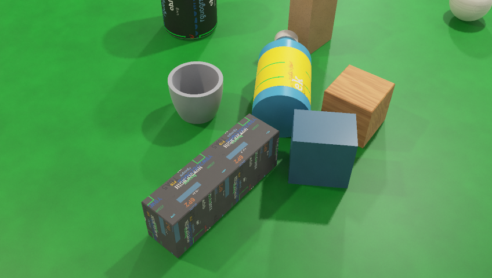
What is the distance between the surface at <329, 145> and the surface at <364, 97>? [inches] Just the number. 3.5
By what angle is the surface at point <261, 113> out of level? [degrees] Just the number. 90
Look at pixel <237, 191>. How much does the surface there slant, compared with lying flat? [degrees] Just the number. 90
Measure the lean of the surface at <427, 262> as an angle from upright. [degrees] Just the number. 90
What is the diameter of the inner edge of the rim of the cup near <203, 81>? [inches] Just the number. 2.0
